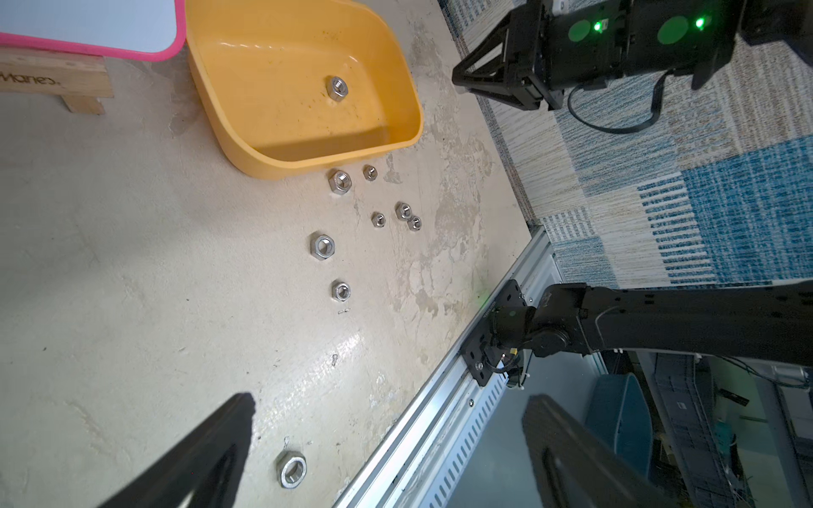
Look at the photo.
How far ahead along the tool axis is the hex nut seen at (292, 466) from the TCP? I need it in millimeters.
86 mm
In the gripper's own frame, where vertically is the hex nut seen at (292, 466) compared with the gripper's line of pointing? I need it in millimeters.
Down 201 mm
Test item: indicate whether the hex nut seen at (292, 466) is located left or right of the gripper.
Left
